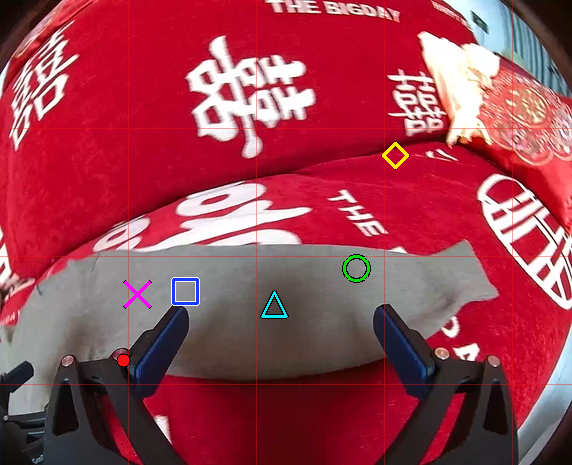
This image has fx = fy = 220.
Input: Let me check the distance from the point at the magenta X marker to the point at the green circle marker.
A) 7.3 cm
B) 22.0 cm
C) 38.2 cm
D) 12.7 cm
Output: B)
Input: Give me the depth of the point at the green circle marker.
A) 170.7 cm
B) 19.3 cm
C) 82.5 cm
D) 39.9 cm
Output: B)
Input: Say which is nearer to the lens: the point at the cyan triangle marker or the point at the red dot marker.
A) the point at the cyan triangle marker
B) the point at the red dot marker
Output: B)
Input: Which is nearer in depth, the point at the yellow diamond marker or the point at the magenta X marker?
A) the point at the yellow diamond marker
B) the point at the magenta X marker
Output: B)
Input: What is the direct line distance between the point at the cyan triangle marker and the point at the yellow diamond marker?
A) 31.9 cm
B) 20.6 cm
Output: A)
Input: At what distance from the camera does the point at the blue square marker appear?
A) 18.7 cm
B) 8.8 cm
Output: A)
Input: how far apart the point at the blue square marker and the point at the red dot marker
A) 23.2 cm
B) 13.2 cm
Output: B)
